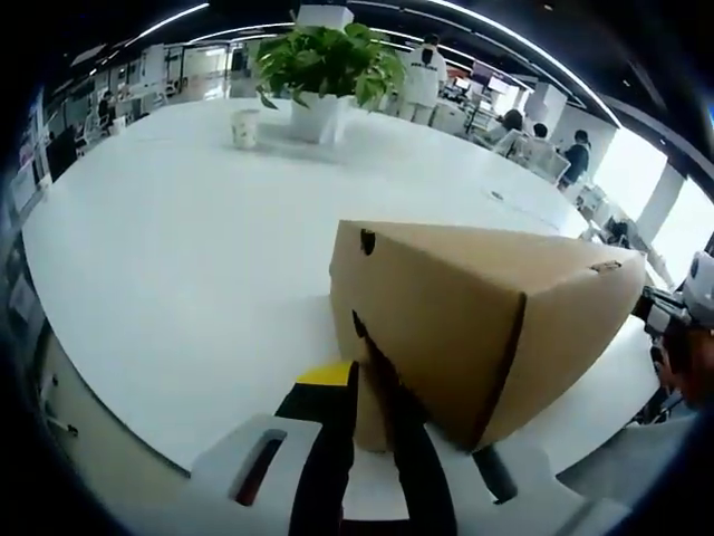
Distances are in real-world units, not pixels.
**Question:** what is distance between the spot at pixel 237,213 and the spot at pixel 330,331
**Answer:** Roughly 0.210 metres.

**Question:** the depth at the spot at pixel 521,180?
**Answer:** Roughly 0.763 metres.

**Question:** Give me the depth of the spot at pixel 248,327.
**Answer:** Roughly 0.188 metres.

**Question:** Is the distance from the camera to the spot at pixel 318,359 smaller than the distance from the camera to the spot at pixel 380,458? (Y/N)
**Answer:** N.

**Question:** I need to know which of the spot at pixel 193,257 and the spot at pixel 237,213 is farther from the camera.
**Answer:** The spot at pixel 237,213.

**Question:** depth from camera for the spot at pixel 330,331
**Answer:** Roughly 0.206 metres.

**Question:** What distance is there between the spot at pixel 521,180 and the spot at pixel 193,257?
**Answer:** Roughly 1.033 metres.

